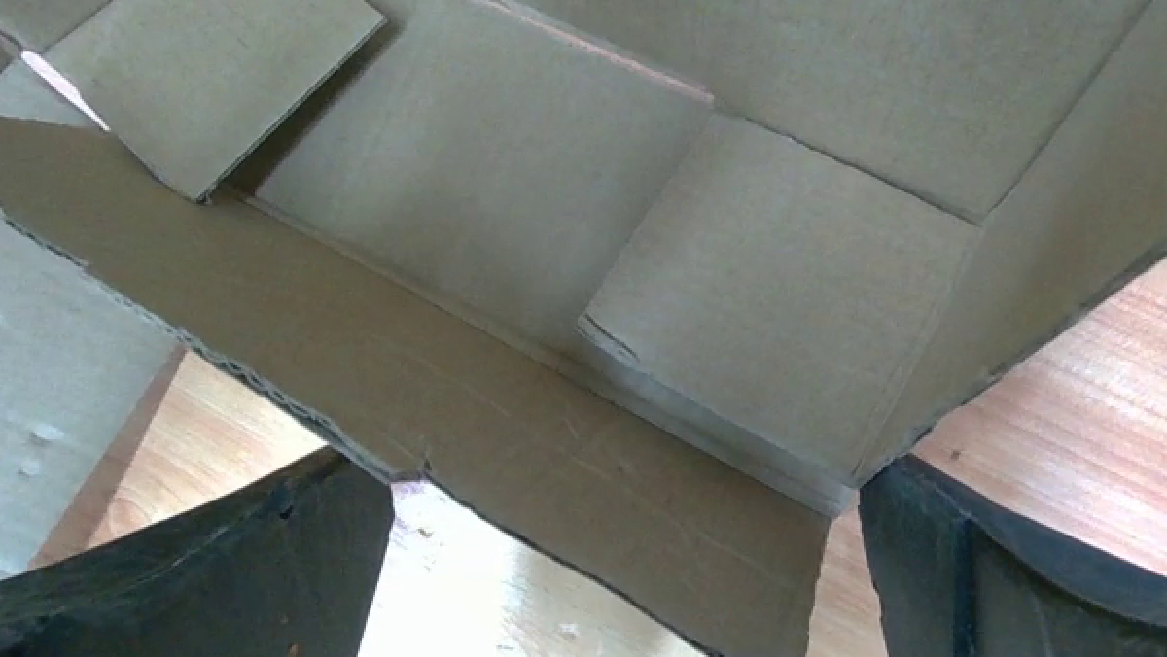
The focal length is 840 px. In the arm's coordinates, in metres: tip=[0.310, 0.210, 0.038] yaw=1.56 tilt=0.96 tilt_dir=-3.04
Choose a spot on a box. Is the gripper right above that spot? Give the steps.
Box: pixel (673, 172)
Where the gripper would land: (623, 453)
Error right in the image ≈ 0.007 m
Error up in the image ≈ 0.055 m
Image right, in the arm's axes = (cos(yaw), sin(yaw)) = (cos(1.56), sin(1.56)) = (0.011, 1.000)
Image up, in the arm's axes = (-sin(yaw), cos(yaw)) = (-1.000, 0.011)
Move = error right × image right + error up × image up = 0.007 × (0.011, 1.000) + 0.055 × (-1.000, 0.011) = (-0.055, 0.008) m
New position = tip + move = (0.310, 0.210) + (-0.055, 0.008) = (0.255, 0.218) m
Length of the move = √((-0.055)² + 0.008²) = 0.056 m
Lined up (within 0.02 m)? 0.056 ≥ 0.02, so no
